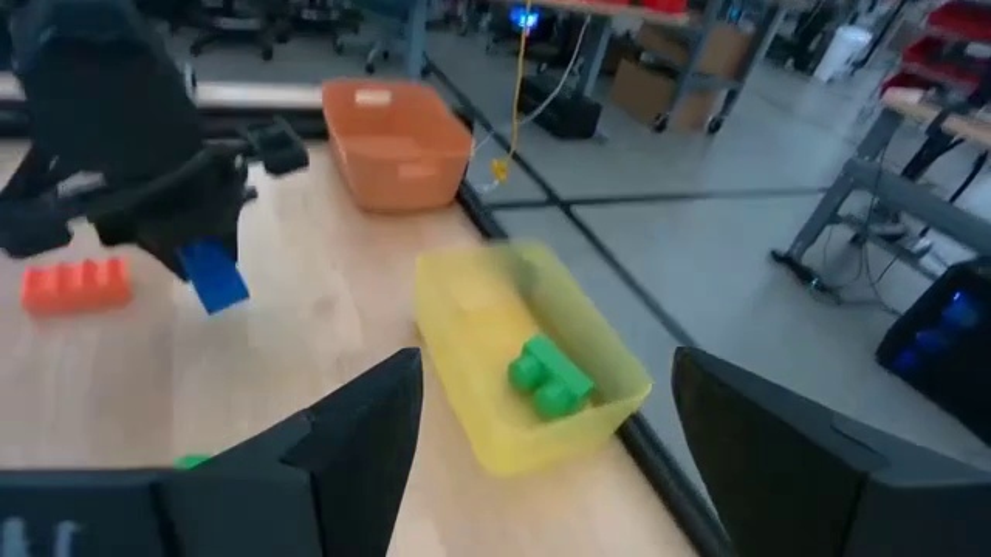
> Along the direction of approach, how far does the orange block seen at (70, 287) lie ahead of the tips?
247mm.
> Project the fingertip-to-yellow bin seen at (500, 293) vector onto the approach axis: how long is it?
345mm.
> find the forward offset of the blue block seen at (208, 263) from the fingertips along the tool axis
253mm.
> what's the side-to-side gap from the fingers to the blue block seen at (208, 263)
Left: 226mm.
> I need to line up with the orange block seen at (70, 287). How far sideways?
Left: 329mm.
